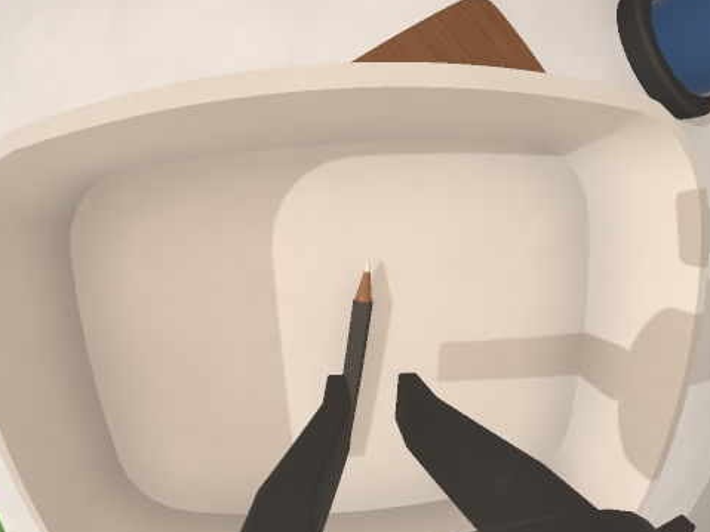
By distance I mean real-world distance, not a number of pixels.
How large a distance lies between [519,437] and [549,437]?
22 mm

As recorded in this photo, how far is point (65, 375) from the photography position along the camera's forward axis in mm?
129

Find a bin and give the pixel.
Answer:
(245,266)

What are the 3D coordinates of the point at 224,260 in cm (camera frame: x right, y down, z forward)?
(-5.4, -0.3, 15.1)

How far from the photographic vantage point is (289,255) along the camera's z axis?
15.4 centimetres

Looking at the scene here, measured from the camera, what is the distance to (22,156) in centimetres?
7.9

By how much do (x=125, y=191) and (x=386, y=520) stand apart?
20.6 centimetres

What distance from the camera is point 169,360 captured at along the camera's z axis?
0.508 feet

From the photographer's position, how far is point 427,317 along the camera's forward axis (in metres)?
0.16

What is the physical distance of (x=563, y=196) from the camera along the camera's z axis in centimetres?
16.2

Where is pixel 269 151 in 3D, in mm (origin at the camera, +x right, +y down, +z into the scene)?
(-35, -47, 147)

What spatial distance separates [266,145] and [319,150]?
0.073 ft

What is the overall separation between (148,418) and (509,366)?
180mm

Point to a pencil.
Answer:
(357, 338)

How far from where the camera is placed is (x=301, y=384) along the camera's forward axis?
16.2cm

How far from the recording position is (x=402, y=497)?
0.18 m
